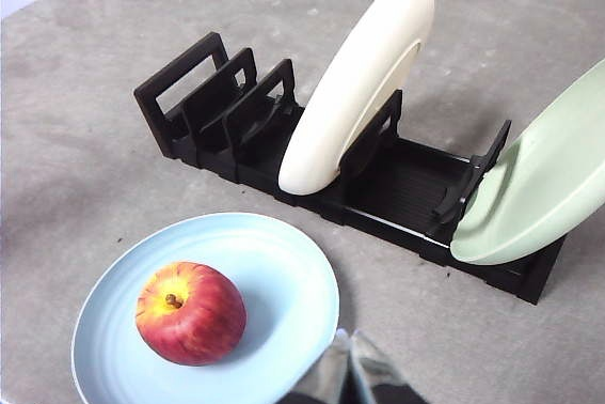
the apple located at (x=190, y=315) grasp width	0.074 meters
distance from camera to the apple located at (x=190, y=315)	0.310 meters
